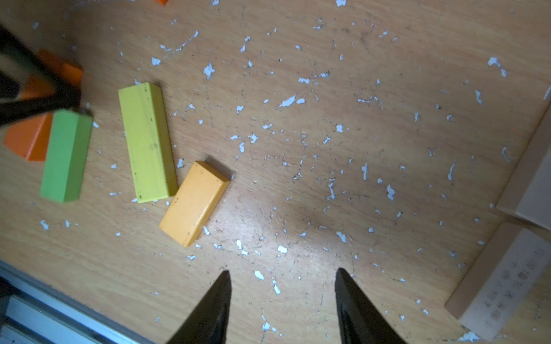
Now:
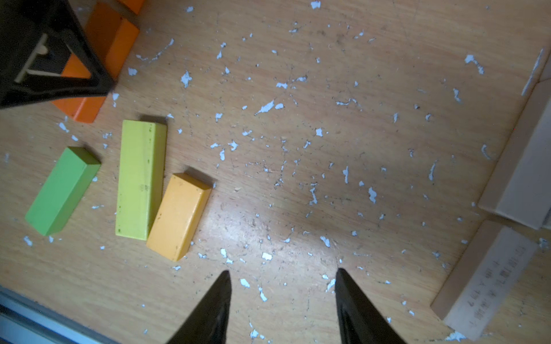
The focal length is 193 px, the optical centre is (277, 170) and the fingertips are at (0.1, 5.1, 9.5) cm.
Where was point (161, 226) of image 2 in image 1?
[177, 211]
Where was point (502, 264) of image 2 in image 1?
[520, 265]
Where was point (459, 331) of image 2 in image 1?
[474, 331]
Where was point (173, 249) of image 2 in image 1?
[185, 235]
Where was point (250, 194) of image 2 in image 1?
[268, 187]
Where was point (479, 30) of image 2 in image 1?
[504, 33]
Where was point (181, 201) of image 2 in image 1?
[199, 189]
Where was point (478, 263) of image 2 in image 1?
[495, 264]
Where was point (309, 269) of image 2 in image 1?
[324, 263]
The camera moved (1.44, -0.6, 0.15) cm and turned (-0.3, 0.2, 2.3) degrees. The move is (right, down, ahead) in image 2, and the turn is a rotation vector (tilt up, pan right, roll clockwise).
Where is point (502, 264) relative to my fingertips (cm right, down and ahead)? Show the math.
Same point in image 1: (520, 265)
Lens distortion: small
Without the rotation = (520, 265) rotated by (0.3, -0.2, -2.3) degrees = (521, 254)
Shift in x = 521 − 502 = 19 px
Pixels from centre = 521 − 277 = 244 px
Depth = (focal length × move right − pixels from centre × move ahead) / shift = (193 × 1.44 − 244 × 0.15) / 19 = (277.92 − 36.6) / 19 = 241.32 / 19 = 12.7 cm
Right of the camera ≈ 14.9 cm
Down from the camera ≈ 5.8 cm
Offset = (right, down, depth) − fingertips = (14.9, 5.8, 12.7) − (0.1, 5.1, 9.5) = (14.8, 0.7, 3.2) cm
Between the fingers? no
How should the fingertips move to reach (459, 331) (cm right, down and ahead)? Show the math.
Same point in image 1: (474, 331)
Lens distortion: small
Without the rotation = (474, 331) rotated by (0.3, -0.2, -2.3) degrees = (478, 321)
Shift in x = 478 − 459 = 19 px
Pixels from centre = 478 − 277 = 201 px
Depth = (focal length × move right − pixels from centre × move ahead) / shift = (193 × 1.44 − 201 × 0.15) / 19 = (277.92 − 30.15) / 19 = 247.77 / 19 = 13.0 cm
Right of the camera ≈ 12.3 cm
Down from the camera ≈ 10.1 cm
Offset = (right, down, depth) − fingertips = (12.3, 10.1, 13.0) − (0.1, 5.1, 9.5) = (12.2, 5.0, 3.5) cm
Between the fingers? no
